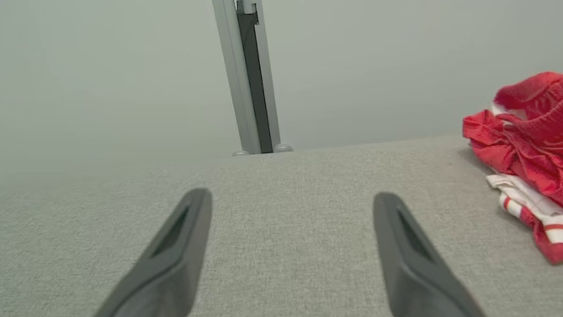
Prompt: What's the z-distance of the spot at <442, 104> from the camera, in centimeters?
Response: About 74.8 cm.

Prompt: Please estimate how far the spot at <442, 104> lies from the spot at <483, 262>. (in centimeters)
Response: About 54.4 cm.

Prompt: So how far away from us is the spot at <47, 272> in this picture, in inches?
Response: Around 12.1 in.

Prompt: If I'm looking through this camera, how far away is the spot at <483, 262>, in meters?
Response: 0.257 m from the camera.

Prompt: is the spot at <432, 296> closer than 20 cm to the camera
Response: Yes.

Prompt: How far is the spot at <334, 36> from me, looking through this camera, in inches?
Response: 28.2 in, roughly.

